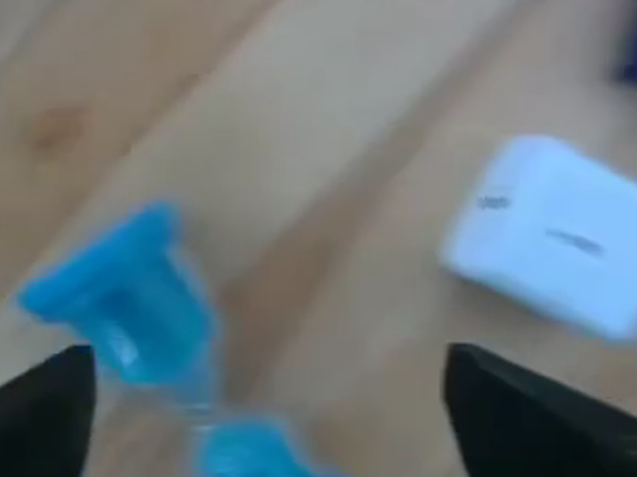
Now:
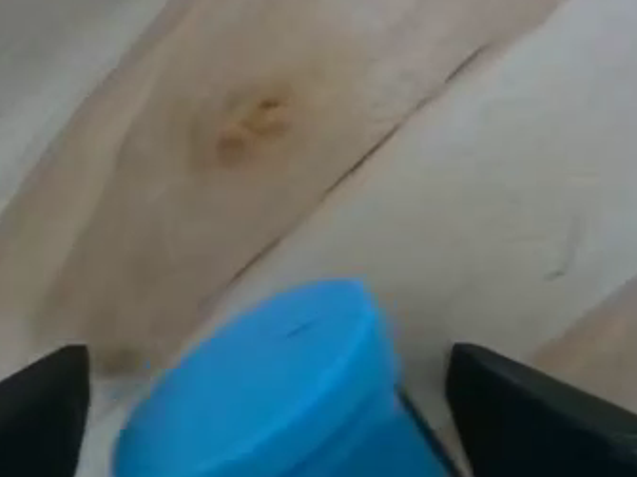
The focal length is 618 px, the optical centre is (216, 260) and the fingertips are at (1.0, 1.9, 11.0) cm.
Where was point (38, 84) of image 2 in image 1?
out of view
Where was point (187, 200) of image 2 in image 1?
[25, 174]
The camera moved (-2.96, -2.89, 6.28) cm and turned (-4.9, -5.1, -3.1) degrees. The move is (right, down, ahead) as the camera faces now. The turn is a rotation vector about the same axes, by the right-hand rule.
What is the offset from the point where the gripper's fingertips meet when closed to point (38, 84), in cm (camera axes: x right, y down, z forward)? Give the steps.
Same point in image 1: out of view, so can't triangulate
Depth ~ 9.7 cm
Right of the camera = (x - centre x) * depth / focal length = (38 - 216) * 9.7 / 618 = -2.8 cm
Down from the camera = (y - centre y) * depth / focal length = (84 - 260) * 9.7 / 618 = -2.8 cm
From the fingertips = (right, down, depth) - fingertips = (-2.8, -2.8, 9.7) - (1.0, 1.9, 11.0) = (-3.8, -4.7, -1.3) cm
Is that point where the fingertips would close? no
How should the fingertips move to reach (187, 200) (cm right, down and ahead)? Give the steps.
Same point in image 1: (25, 174)
Lens distortion: small
With the camera's turn undone = (25, 174) rotated by (4.9, 5.1, 3.1) degrees = (88, 113)
Shift in x = 88 - 187 = -99 px
Pixels from centre = 88 - 216 = -128 px
Depth = (focal length * move right - pixels from centre * move ahead) / shift = (618 * (-2.96) - (-128) * 6.28) / (-99) = (-1829.28 - (-803.84)) / (-99) = -1025.44 / (-99) = 10.4 cm
Right of the camera = (x - centre x) * depth / focal length = (187 - 216) * 10.4 / 618 = -0.5 cm
Down from the camera = (y - centre y) * depth / focal length = (200 - 260) * 10.4 / 618 = -1.0 cm
From the fingertips = (right, down, depth) - fingertips = (-0.5, -1.0, 10.4) - (1.0, 1.9, 11.0) = (-1.5, -2.9, -0.6) cm
Is that point where the fingertips would close? no
